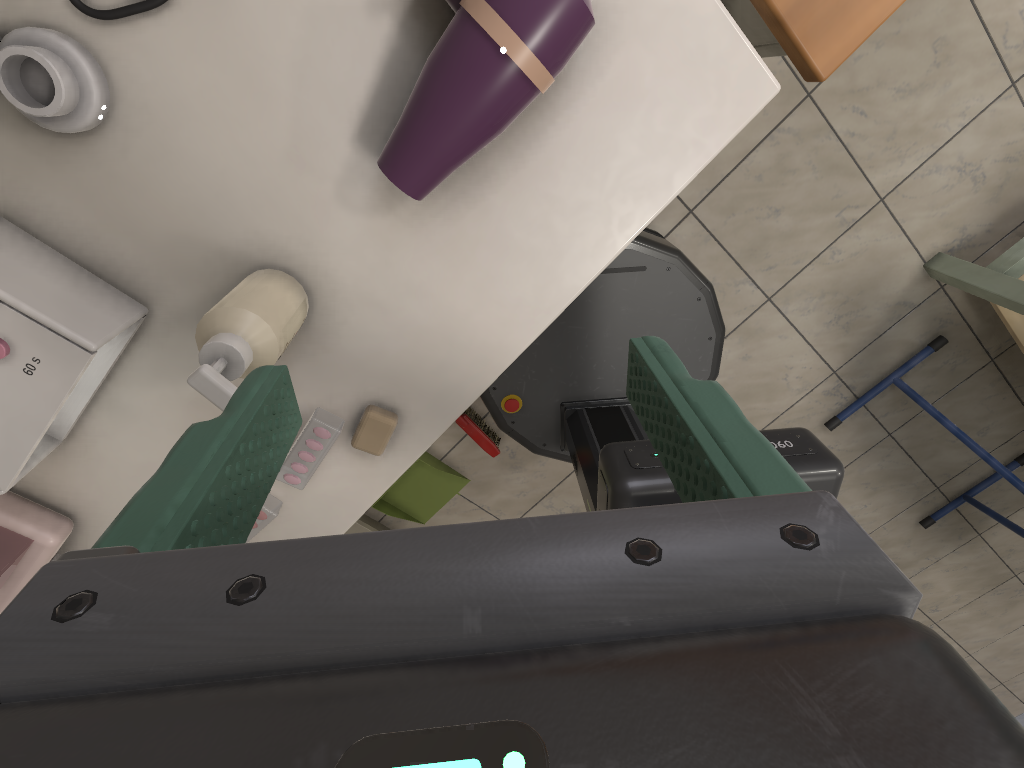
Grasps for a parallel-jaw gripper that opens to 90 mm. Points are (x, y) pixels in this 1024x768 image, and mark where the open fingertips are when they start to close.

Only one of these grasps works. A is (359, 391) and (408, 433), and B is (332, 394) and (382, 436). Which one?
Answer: A

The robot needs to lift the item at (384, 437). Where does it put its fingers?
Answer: [[349, 416], [400, 435]]

